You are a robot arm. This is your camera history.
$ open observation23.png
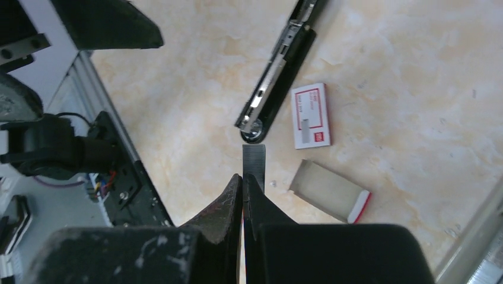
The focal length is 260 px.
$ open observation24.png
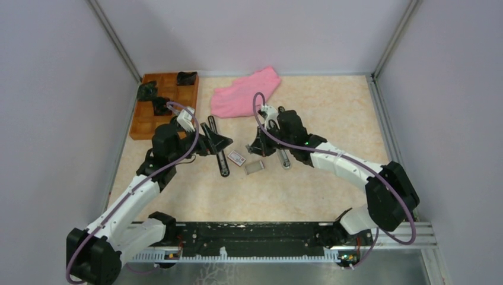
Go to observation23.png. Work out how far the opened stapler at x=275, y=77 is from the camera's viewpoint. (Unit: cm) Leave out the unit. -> 29.2
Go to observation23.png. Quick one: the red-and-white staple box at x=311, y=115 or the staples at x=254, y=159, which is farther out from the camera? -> red-and-white staple box
